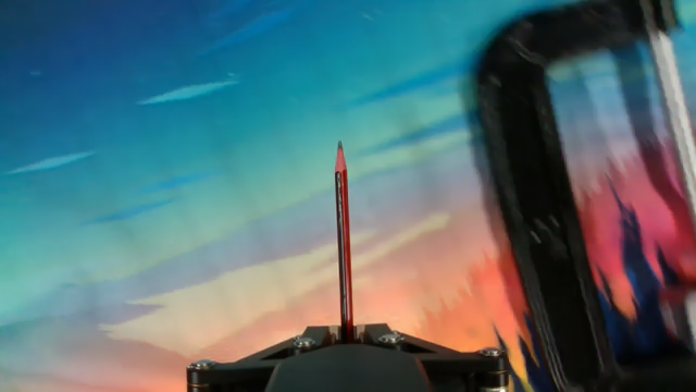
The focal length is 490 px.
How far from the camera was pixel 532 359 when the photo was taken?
354mm

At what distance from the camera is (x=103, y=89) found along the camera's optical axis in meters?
0.323

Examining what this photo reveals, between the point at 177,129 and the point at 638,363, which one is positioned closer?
the point at 177,129

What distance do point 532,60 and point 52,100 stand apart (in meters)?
0.314

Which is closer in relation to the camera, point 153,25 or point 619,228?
point 153,25

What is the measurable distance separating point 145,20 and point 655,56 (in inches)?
13.08

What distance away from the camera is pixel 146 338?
0.339 metres

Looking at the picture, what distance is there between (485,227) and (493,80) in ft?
0.327

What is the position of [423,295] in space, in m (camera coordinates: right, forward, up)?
(0.050, 0.346, -0.065)

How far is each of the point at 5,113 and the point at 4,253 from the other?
0.093 m

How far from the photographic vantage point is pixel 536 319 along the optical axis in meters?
0.344

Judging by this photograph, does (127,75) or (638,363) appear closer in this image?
(127,75)

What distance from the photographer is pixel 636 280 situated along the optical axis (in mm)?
351

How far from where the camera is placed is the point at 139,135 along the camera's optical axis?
0.327 m

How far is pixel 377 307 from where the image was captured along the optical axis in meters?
0.346

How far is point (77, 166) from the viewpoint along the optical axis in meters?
0.327

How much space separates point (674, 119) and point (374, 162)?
0.199 meters

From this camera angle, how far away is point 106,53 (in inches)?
12.65

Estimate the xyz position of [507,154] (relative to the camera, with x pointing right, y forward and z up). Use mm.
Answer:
(104, 329, 33)

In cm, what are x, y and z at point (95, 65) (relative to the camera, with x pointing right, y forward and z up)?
(-16.8, 32.2, 8.9)

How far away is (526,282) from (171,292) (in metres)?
0.245
